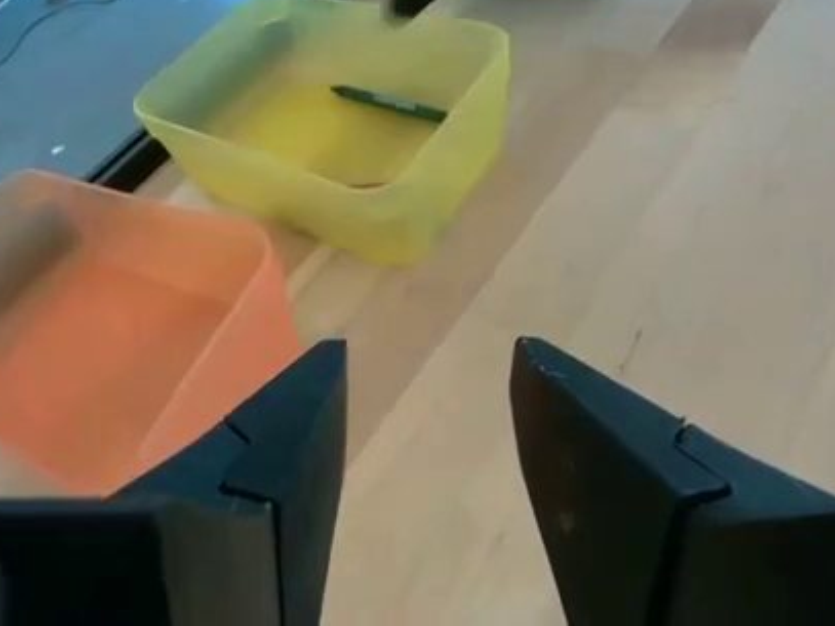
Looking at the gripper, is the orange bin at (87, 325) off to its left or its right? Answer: left
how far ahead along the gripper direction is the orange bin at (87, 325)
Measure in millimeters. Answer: 246
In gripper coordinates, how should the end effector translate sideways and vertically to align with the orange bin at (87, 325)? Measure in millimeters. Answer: left by 172, down by 106
